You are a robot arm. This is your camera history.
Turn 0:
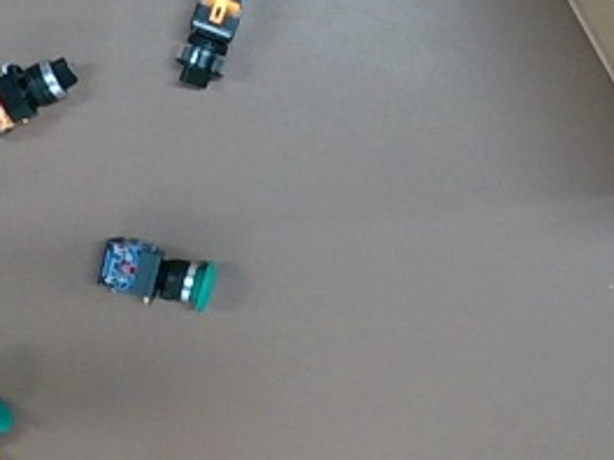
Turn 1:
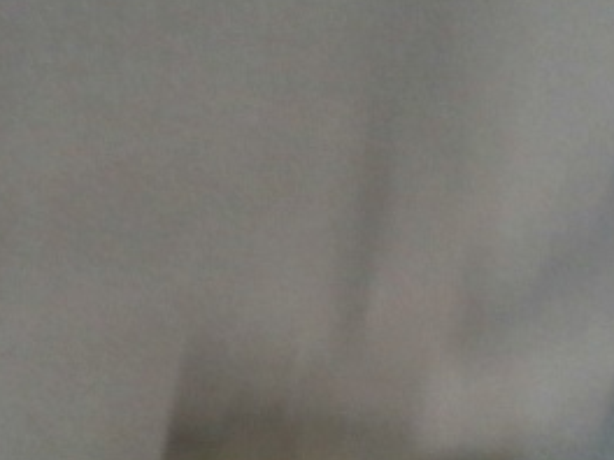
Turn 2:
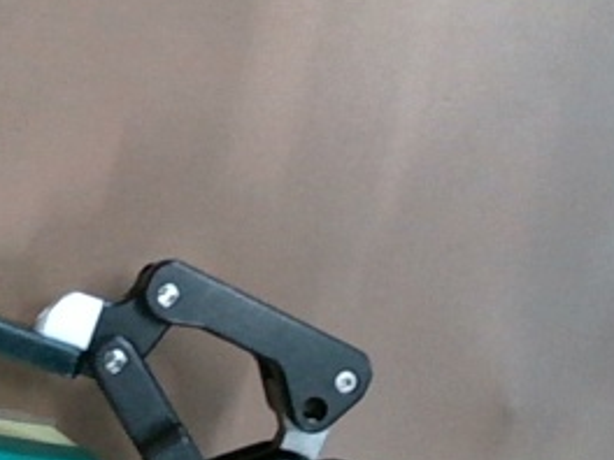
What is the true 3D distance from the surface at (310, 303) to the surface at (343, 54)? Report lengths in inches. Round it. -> 3
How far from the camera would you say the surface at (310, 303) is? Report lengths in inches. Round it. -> 12
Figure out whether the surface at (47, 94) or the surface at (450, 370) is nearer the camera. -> surface at (47, 94)
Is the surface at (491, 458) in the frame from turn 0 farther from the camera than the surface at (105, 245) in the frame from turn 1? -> yes
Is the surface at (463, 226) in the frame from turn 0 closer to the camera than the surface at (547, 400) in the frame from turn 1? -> no
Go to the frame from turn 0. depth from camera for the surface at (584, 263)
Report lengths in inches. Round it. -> 26
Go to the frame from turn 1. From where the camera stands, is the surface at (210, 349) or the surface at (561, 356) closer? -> surface at (210, 349)
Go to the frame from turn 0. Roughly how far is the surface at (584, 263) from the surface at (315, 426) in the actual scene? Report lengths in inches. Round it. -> 9
